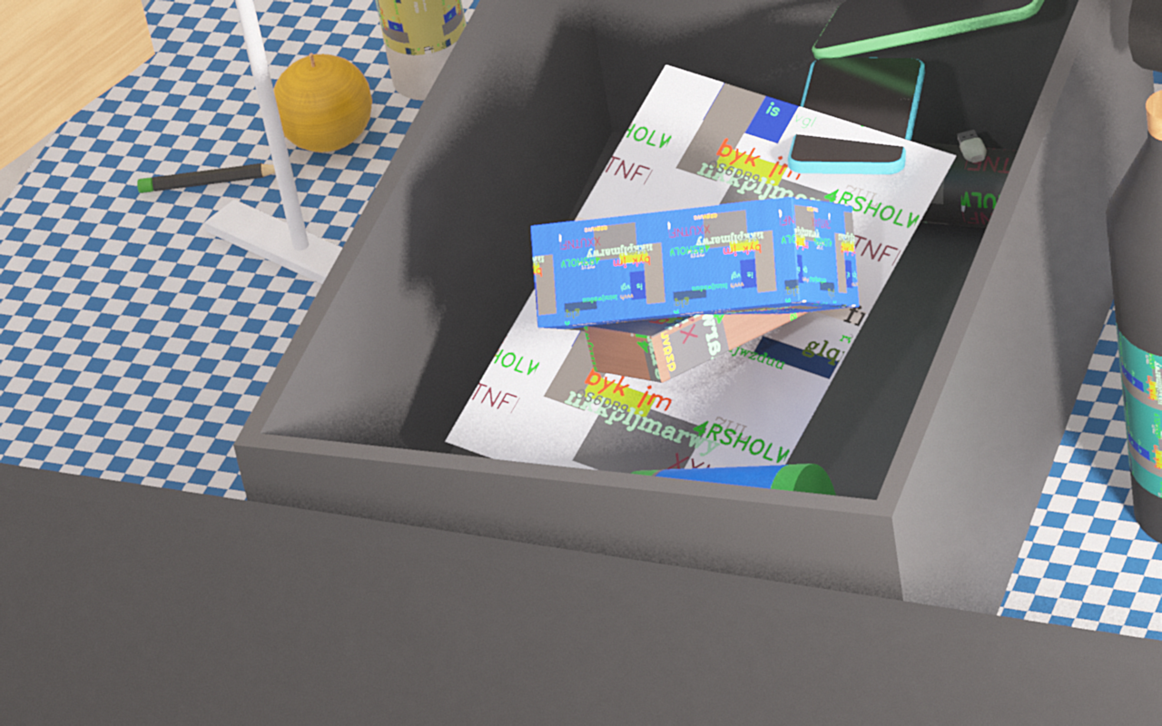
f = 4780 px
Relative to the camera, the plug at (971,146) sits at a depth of 316 cm.
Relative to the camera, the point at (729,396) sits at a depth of 292 cm.
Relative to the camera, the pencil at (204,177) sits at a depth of 335 cm.
